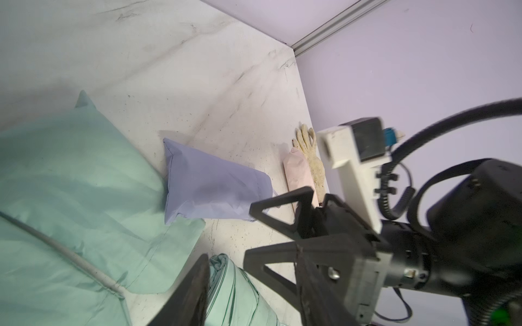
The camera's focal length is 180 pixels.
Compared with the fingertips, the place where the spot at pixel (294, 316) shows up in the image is lower.
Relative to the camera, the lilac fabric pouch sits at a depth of 9.2 inches.
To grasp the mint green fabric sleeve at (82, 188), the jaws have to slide left.
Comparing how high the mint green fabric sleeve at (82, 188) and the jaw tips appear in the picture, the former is higher.
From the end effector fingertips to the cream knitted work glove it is 17.0 inches.
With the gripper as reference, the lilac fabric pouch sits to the left.
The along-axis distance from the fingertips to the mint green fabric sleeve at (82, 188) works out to 2.6 inches.
